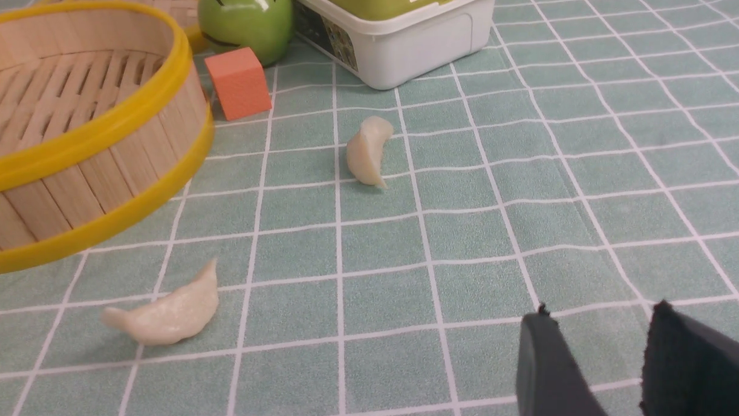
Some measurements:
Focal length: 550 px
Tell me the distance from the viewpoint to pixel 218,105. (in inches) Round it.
approx. 17in
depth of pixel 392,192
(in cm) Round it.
approx. 34cm
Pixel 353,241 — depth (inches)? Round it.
approx. 12in
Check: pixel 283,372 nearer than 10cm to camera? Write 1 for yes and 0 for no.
0
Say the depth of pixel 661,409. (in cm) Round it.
approx. 10cm
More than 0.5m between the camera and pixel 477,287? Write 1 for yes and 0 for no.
0
